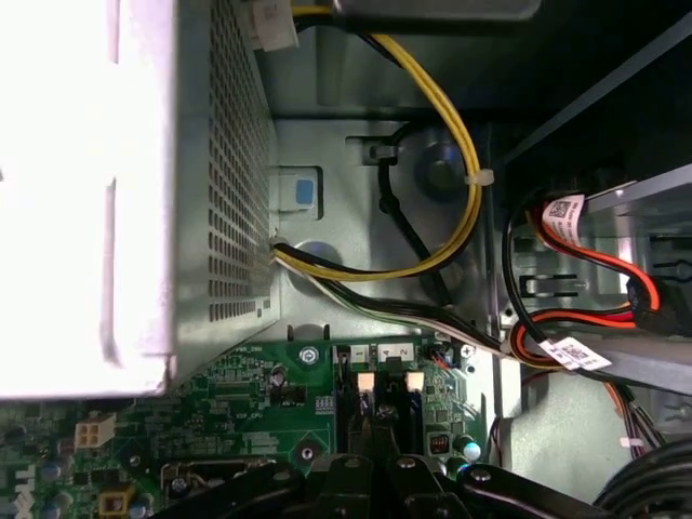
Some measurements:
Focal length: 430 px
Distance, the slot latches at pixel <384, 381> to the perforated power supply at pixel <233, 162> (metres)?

0.122 m

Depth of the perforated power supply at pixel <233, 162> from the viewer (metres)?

0.097 m

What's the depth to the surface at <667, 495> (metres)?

0.143 m

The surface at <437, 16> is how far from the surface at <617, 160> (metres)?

0.099 m

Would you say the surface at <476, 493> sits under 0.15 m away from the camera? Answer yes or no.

yes

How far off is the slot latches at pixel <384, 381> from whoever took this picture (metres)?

0.185 m

